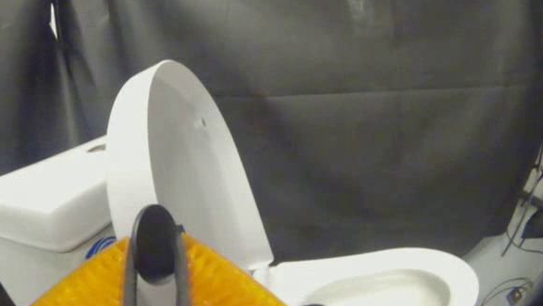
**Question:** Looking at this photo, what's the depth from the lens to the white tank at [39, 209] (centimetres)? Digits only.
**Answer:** 13.5

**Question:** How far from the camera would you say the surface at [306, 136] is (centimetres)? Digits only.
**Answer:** 70.0

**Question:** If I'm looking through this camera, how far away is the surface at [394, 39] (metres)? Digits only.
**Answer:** 0.622

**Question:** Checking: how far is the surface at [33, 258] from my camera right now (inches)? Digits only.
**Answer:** 5.8

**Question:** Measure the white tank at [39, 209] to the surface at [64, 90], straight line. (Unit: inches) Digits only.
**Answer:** 20.7

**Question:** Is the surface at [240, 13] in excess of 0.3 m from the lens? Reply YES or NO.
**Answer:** YES

